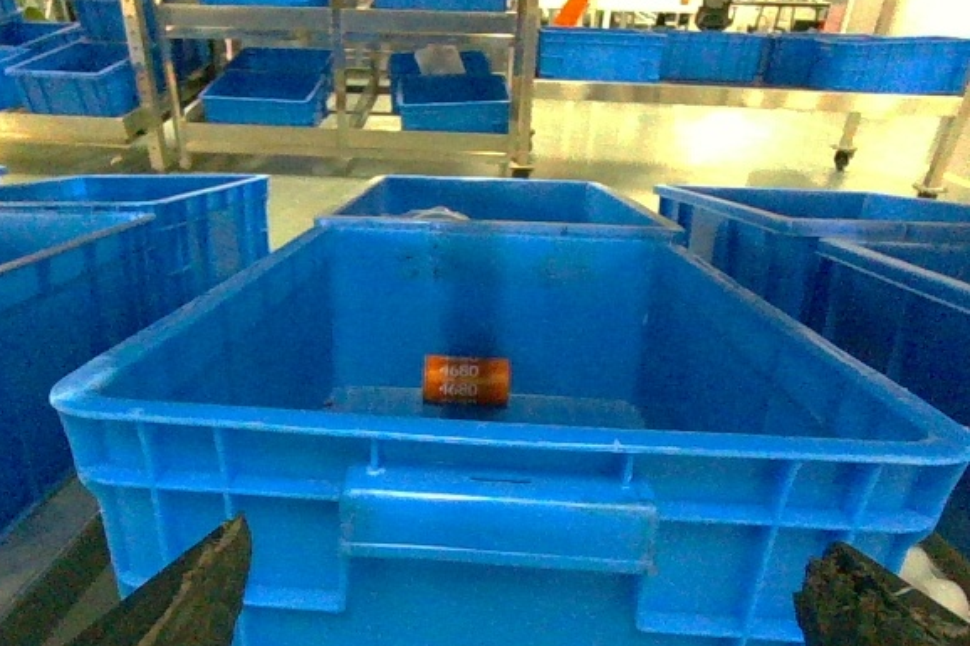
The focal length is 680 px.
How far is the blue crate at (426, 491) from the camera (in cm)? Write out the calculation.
True span ≈ 29.6 cm
Edges: (79, 473), (935, 519)
Apparent span = sqrt((935 - 79)^2 + (519 - 473)^2) = 857 px
Depth = focal length * true span / apparent span = 680 * 29.6 / 857 = 23.5 cm
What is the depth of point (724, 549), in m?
0.23
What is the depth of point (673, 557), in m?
0.24
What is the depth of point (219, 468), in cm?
22.9
